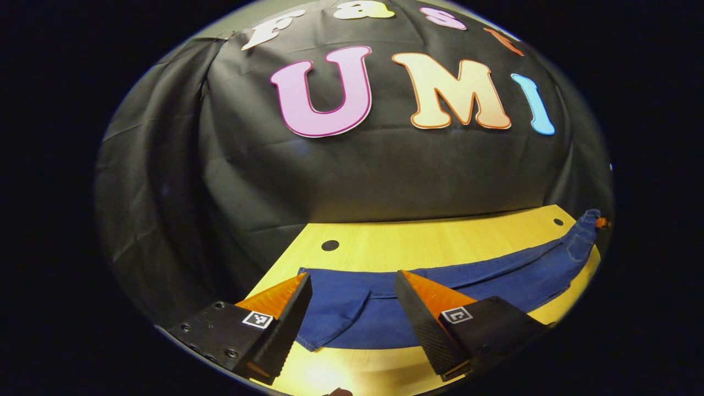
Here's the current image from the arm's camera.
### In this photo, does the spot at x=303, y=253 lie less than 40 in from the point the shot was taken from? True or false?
True

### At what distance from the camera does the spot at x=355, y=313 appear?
About 9.9 in

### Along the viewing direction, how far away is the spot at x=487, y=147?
About 14.6 in

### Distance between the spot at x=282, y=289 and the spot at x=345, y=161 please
About 16.4 in

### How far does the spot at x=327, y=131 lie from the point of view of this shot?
About 16.8 in

